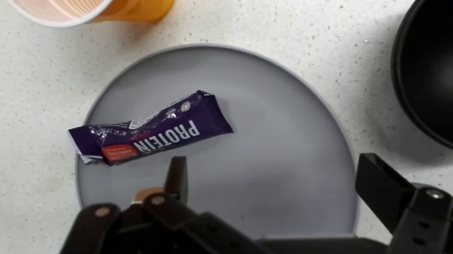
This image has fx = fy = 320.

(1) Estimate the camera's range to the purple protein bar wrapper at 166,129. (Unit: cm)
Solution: About 26.6 cm.
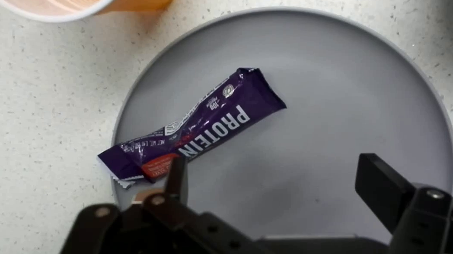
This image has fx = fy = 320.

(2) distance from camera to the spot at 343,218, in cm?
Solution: I'd say 26.4 cm.
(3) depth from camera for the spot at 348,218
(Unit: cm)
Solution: About 26.4 cm.
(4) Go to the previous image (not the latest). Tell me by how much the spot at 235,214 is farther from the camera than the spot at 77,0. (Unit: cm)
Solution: 7.3 cm, approximately.
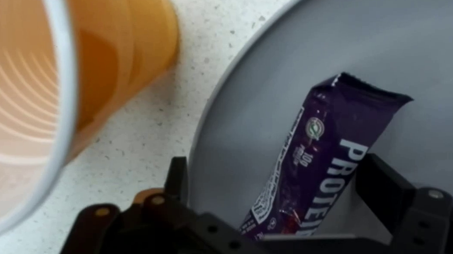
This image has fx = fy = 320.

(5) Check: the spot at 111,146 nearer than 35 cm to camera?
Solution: yes
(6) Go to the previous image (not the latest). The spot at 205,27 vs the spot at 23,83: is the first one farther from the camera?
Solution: no
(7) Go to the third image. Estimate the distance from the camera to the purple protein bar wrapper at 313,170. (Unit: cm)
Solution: 14.5 cm, roughly.
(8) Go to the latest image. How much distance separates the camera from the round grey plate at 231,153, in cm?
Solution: Roughly 17.6 cm from the viewpoint.
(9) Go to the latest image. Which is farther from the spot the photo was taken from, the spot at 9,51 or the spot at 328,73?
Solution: That's the spot at 328,73.
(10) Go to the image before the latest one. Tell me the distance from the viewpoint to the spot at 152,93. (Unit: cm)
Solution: Roughly 25.3 cm from the viewpoint.
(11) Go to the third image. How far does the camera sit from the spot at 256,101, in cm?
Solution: Depth: 16.5 cm.
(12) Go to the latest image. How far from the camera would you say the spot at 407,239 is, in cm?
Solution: About 8.5 cm.
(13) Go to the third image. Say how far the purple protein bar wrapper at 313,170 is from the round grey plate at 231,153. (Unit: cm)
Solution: Approximately 4.8 cm.
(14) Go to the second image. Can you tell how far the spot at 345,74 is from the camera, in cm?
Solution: 23.8 cm, roughly.
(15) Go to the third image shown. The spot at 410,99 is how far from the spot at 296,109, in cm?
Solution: It's about 5.0 cm.
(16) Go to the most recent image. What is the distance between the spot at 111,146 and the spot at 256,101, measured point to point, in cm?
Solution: roughly 9.5 cm
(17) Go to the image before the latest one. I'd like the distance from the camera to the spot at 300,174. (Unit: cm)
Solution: Roughly 26.0 cm.
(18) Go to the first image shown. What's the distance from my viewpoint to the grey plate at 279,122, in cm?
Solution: Its depth is about 27.7 cm.
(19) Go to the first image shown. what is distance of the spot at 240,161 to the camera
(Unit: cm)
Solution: Somewhere near 29.0 cm.
